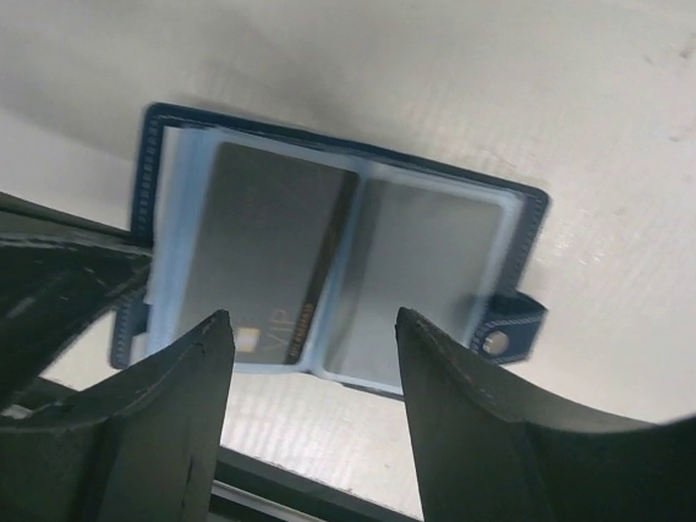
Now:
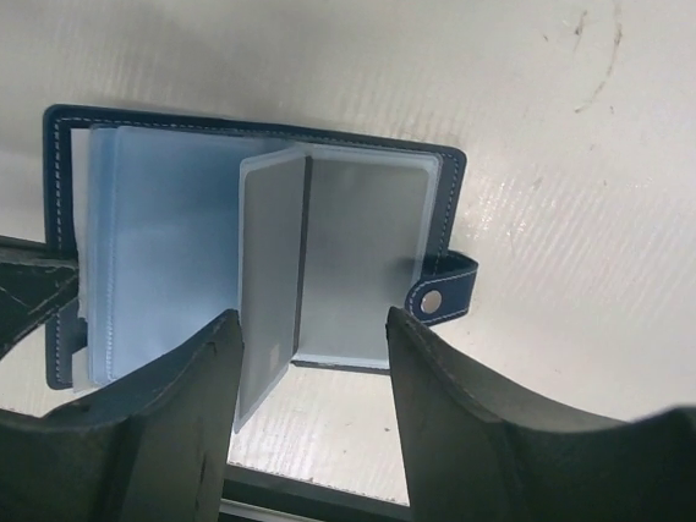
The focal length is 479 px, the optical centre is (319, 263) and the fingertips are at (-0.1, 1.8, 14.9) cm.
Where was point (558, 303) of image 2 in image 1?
[630, 341]
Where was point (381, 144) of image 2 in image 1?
[460, 175]
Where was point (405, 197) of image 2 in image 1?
[476, 231]
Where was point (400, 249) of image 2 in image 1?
[466, 285]
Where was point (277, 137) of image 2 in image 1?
[354, 154]
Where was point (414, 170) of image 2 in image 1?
[488, 205]
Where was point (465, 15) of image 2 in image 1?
[562, 32]
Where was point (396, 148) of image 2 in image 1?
[475, 181]
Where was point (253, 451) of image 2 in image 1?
[295, 455]
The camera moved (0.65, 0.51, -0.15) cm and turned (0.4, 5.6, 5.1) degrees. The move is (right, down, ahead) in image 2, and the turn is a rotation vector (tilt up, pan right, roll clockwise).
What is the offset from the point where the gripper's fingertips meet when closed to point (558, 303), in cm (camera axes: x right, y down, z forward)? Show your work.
In image 1: (630, 341)
Lens distortion: small, but there's too little parallax to triangulate reliably
Depth ≈ 21.2 cm
Right of the camera = (x − centre x) × depth ÷ focal length = (558 − 319) × 21.2 ÷ 479 = 10.6 cm
Down from the camera = (y − centre y) × depth ÷ focal length = (303 − 263) × 21.2 ÷ 479 = 1.8 cm
From the fingertips = (right, down, depth) − fingertips = (10.6, 1.8, 21.2) − (-0.1, 1.8, 14.9) = (10.7, 0.0, 6.3) cm
Is that point where the fingertips would close? no
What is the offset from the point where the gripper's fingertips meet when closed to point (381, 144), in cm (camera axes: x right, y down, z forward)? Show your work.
In image 1: (460, 175)
Lens distortion: too large to triangulate
Depth ≈ 18.2 cm
Right of the camera = (x − centre x) × depth ÷ focal length = (381 − 319) × 18.2 ÷ 479 = 2.4 cm
Down from the camera = (y − centre y) × depth ÷ focal length = (144 − 263) × 18.2 ÷ 479 = -4.5 cm
From the fingertips = (right, down, depth) − fingertips = (2.4, -4.5, 18.2) − (-0.1, 1.8, 14.9) = (2.5, -6.3, 3.3) cm
Is that point where the fingertips would close? no
